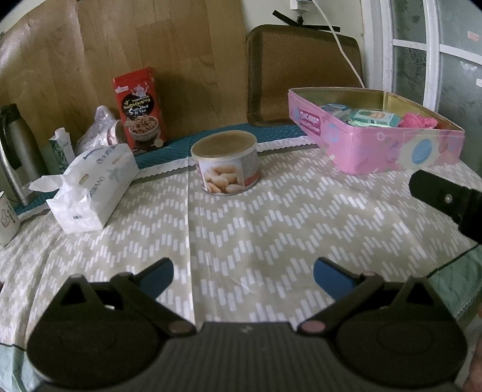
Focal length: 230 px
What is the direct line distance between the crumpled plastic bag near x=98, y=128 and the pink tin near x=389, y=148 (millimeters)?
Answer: 562mm
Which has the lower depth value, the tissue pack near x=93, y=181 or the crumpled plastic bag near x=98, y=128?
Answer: the tissue pack
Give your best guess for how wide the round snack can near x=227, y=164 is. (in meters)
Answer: 0.072m
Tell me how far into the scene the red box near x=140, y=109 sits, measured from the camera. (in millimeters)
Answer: 375mm
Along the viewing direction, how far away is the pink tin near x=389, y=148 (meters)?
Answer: 0.244m
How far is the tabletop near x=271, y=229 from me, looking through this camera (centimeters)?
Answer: 21.0cm
